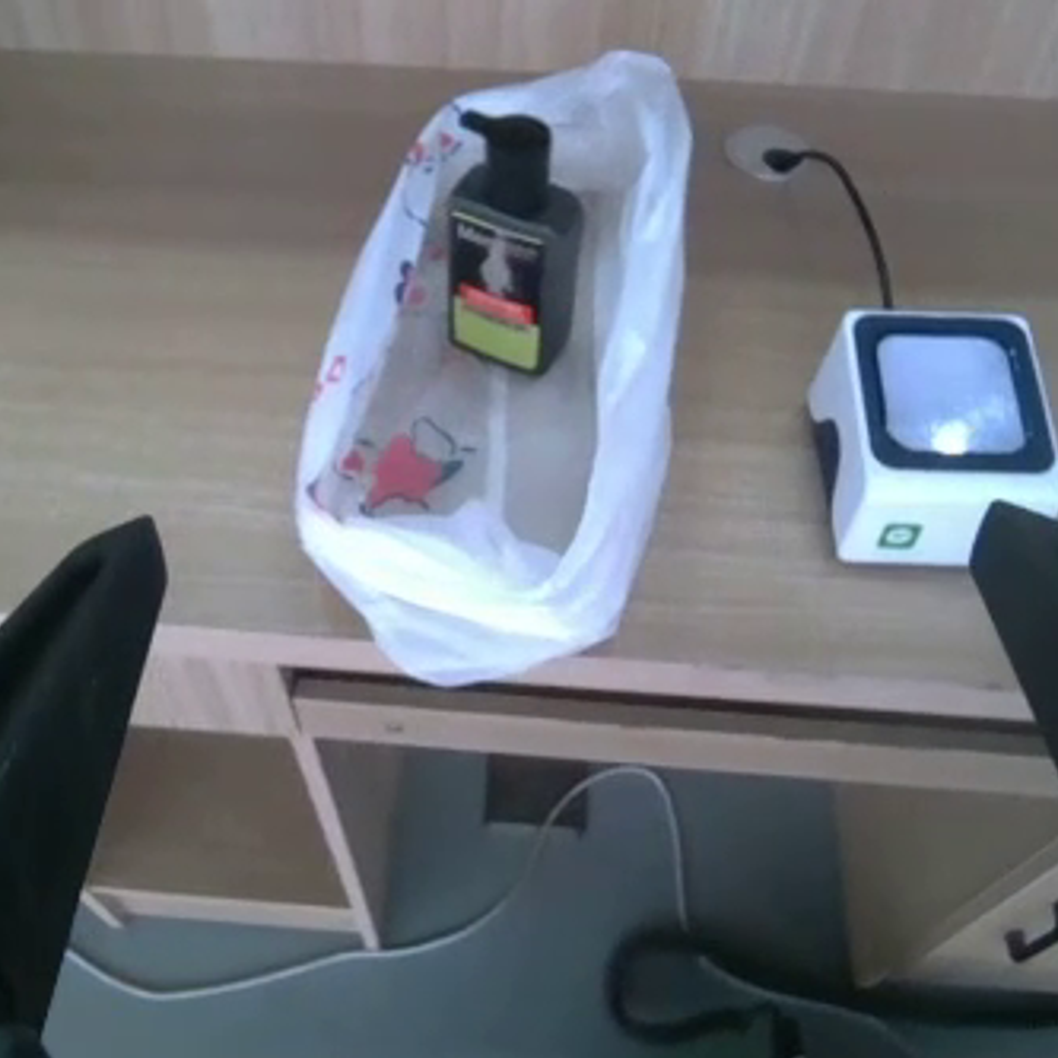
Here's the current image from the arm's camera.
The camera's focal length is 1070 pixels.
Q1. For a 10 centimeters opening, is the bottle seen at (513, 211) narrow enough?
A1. Yes.

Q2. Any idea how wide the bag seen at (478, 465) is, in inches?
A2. 5.9 inches.

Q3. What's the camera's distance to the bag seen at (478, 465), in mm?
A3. 538 millimeters.

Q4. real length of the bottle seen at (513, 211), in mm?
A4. 127 millimeters.

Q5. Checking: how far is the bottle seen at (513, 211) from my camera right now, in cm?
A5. 50.1 centimeters.

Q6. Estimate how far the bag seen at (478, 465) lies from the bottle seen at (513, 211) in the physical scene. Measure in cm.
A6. 12.3 centimeters.

